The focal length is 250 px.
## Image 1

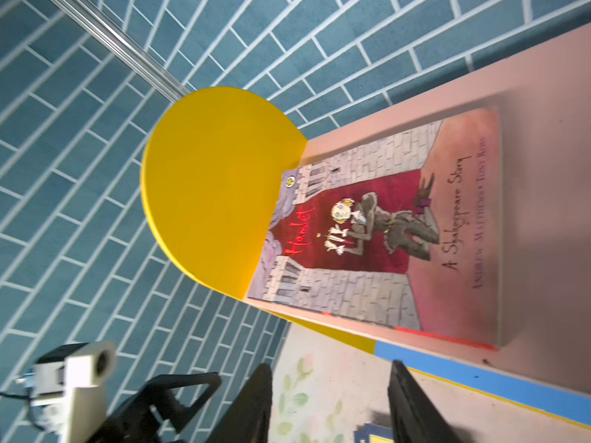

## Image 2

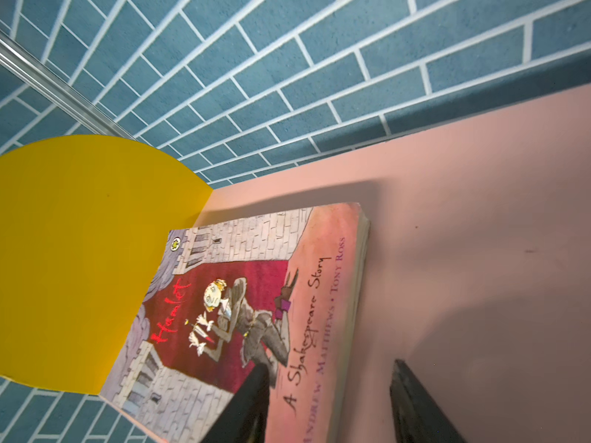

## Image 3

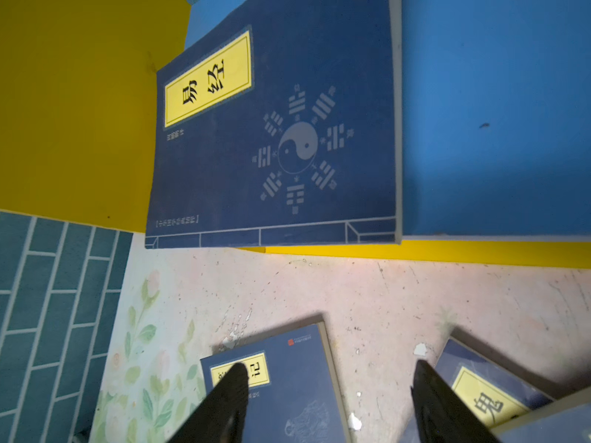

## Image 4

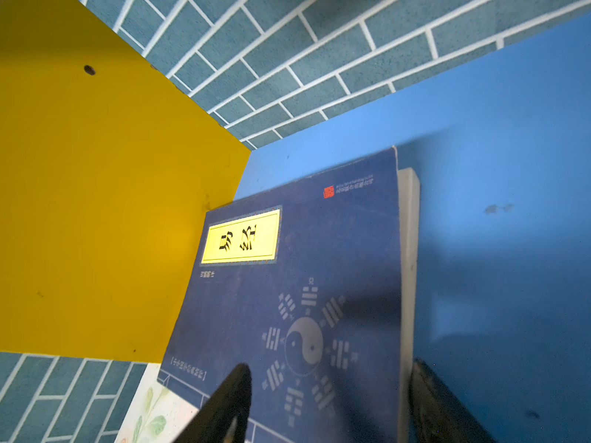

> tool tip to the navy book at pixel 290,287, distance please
5.0 cm
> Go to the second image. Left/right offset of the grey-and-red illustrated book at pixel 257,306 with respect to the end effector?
3.8 cm to the left
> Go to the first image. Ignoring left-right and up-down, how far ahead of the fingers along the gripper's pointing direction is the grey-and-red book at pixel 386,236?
8.3 cm
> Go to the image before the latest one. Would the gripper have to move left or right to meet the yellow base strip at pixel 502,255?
Right
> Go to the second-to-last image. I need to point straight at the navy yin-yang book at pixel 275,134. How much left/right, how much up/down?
2.5 cm to the left; 7.1 cm up
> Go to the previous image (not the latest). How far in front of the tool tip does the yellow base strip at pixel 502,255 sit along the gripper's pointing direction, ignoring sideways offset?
10.7 cm
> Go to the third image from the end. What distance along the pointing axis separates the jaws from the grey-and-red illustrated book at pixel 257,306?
5.1 cm
